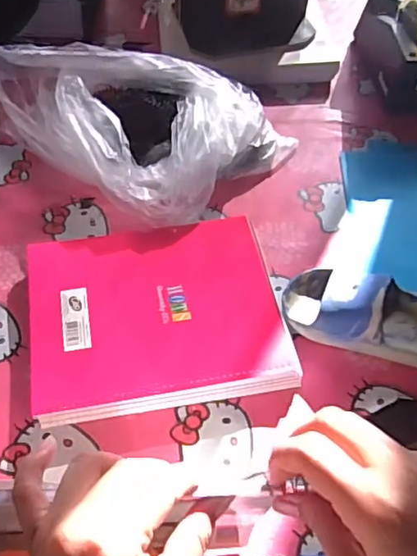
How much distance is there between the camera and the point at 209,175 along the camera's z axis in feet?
2.179

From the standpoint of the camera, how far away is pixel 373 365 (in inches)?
23.34

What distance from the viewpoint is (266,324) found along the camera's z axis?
22.89 inches

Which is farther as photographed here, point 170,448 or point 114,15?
point 114,15

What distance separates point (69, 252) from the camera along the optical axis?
0.626 m

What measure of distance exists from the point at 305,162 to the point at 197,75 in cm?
18.2

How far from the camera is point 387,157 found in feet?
2.512

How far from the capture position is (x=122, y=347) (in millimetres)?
570

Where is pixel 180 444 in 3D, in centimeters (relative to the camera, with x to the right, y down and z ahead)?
(-2.6, 15.4, 53.7)

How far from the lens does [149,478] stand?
0.295 metres

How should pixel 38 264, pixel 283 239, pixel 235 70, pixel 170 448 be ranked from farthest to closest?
pixel 235 70 > pixel 283 239 > pixel 38 264 > pixel 170 448

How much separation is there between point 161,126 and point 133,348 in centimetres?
31.2

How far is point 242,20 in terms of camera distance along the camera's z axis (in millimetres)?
866

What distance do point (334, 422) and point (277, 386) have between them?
0.848 ft

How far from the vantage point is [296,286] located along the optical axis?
2.063 ft

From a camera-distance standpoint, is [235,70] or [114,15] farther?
[114,15]

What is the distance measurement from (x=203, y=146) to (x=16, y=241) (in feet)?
0.811

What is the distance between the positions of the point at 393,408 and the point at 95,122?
1.518ft

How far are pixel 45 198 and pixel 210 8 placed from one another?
39.7cm

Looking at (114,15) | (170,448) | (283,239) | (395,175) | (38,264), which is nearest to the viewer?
(170,448)

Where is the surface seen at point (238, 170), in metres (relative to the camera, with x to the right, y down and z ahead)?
(0.039, -0.137, 0.727)

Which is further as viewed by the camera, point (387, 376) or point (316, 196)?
point (316, 196)

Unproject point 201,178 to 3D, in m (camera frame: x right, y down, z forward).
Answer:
(-0.009, -0.116, 0.661)
